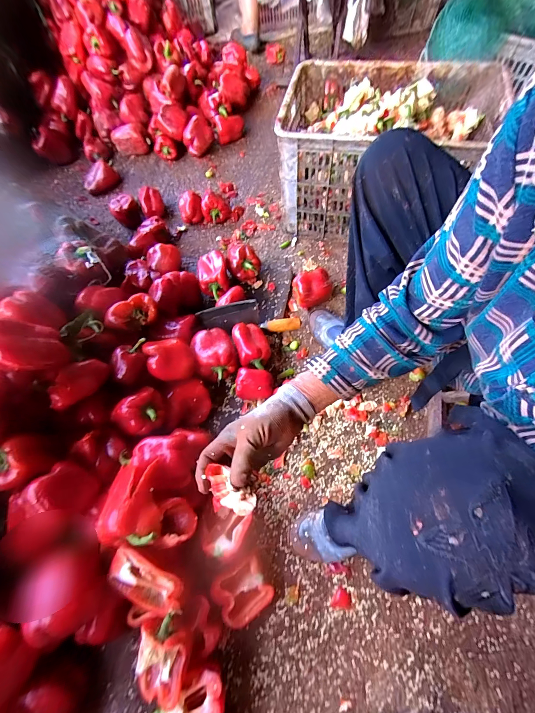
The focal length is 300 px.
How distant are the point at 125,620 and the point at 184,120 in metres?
1.495

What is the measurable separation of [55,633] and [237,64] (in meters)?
1.832

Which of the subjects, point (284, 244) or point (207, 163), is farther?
point (207, 163)

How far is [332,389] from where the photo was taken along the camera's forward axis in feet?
1.274

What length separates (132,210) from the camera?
3.371ft

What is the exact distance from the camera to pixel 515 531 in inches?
6.61

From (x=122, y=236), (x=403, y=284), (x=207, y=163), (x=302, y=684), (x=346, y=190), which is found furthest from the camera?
(x=207, y=163)

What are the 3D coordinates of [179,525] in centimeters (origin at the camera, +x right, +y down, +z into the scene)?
(-15.4, 29.7, 52.5)

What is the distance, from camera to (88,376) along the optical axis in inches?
21.97

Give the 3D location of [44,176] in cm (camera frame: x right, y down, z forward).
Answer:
(-89.1, -71.8, 124.0)

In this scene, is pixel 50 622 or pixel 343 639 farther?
pixel 343 639

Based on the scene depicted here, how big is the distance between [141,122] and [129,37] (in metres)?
0.416

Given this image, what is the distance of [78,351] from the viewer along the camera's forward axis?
1.947ft

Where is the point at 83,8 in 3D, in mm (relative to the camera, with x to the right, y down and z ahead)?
(-726, -1371, 1238)

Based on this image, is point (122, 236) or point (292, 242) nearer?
point (292, 242)

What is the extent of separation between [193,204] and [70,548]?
0.948m

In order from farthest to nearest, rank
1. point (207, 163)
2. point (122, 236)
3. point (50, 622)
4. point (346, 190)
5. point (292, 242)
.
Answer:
point (207, 163), point (122, 236), point (292, 242), point (346, 190), point (50, 622)

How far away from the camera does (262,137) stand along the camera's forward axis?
1234mm

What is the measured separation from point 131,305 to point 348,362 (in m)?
0.498

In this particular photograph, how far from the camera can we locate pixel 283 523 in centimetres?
60.1

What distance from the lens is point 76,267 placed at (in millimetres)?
652

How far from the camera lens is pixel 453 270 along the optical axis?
0.280m

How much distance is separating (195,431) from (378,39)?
1.871 metres
